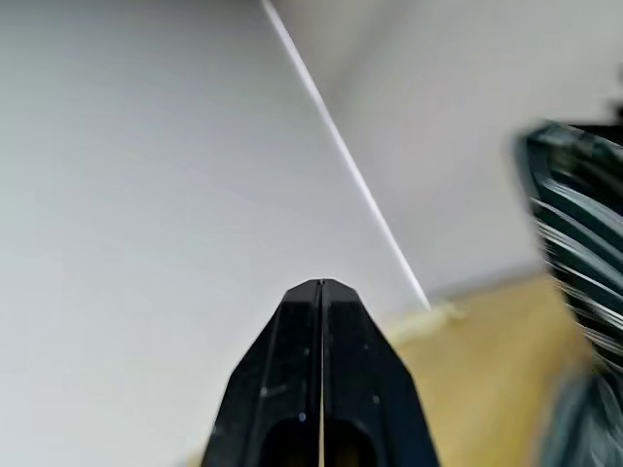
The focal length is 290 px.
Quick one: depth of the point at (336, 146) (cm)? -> About 106.6 cm.
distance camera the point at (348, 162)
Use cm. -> About 108.1 cm.
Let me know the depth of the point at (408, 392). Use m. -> About 0.058 m.
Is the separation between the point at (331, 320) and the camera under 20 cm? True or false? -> True.
